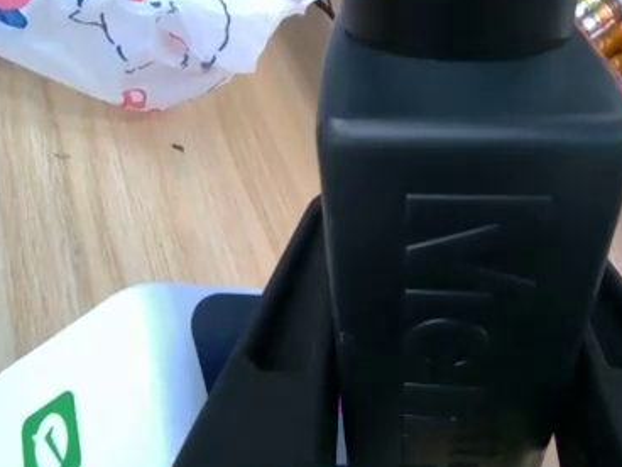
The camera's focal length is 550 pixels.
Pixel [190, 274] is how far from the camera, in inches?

8.9 inches.

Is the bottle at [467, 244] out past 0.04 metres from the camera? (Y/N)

Y

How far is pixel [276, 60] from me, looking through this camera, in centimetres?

About 44.3 centimetres.

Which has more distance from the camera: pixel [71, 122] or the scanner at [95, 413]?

Pixel [71, 122] is the farther one.

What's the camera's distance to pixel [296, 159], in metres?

Close to 0.363 metres.

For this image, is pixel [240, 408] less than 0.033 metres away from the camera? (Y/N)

N

